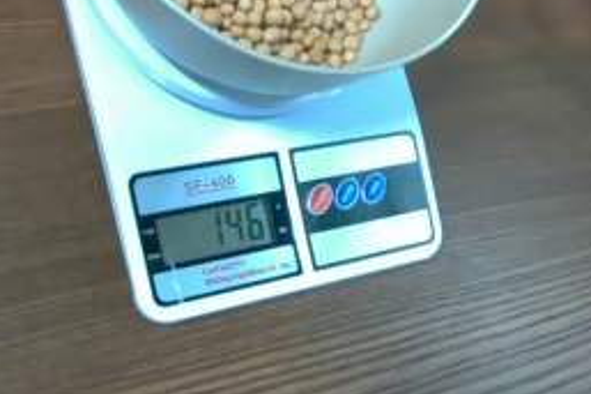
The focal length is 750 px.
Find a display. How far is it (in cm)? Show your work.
Position in the image: (228, 229)
Endpoints: (159, 243), (269, 220)
Apparent size = sqrt((269 - 159)^2 + (243 - 220)^2) = 112 px
Actual size: about 4.9 cm
Depth = focal length * actual size / apparent size = 750 * 4.9 / 112 = 32.8 cm
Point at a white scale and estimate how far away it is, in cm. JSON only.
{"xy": [270, 190], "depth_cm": 32.7}
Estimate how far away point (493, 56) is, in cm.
41.7
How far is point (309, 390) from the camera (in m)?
0.339
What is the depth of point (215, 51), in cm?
24.9
